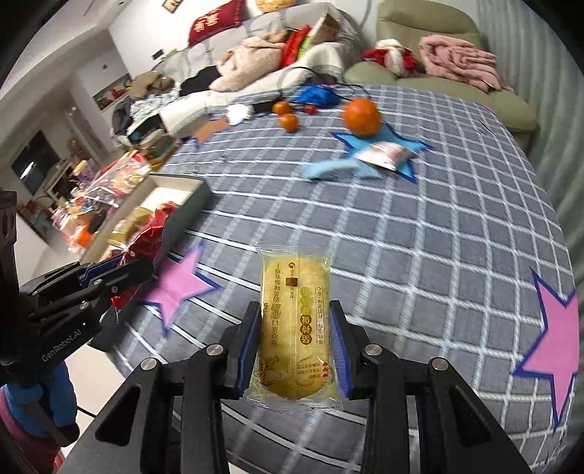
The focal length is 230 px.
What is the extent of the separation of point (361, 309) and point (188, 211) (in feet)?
0.814

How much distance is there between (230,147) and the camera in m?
0.399

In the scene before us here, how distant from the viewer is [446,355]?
0.138 metres

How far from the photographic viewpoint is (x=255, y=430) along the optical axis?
13.7 centimetres

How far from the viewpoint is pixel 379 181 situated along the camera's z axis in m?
0.256

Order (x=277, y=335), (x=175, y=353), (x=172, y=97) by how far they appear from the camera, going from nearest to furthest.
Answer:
(x=277, y=335)
(x=175, y=353)
(x=172, y=97)

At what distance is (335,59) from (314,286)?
1.151 m

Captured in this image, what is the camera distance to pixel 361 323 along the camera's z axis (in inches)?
6.84

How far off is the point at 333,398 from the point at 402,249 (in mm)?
156

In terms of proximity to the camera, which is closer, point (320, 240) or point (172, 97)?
point (320, 240)

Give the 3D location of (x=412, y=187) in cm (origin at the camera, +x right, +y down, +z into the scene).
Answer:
(14.3, -7.6, 24.0)

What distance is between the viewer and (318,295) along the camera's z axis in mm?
115

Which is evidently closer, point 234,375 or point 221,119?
point 234,375

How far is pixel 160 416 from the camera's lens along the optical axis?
0.047m

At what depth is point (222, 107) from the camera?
48.36 inches

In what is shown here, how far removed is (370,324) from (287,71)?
1.307m

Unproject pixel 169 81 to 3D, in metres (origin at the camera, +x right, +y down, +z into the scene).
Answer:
(-1.331, -1.794, 1.620)

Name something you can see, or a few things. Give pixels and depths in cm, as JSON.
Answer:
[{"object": "yellow snack", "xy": [296, 321], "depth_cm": 10.7}]
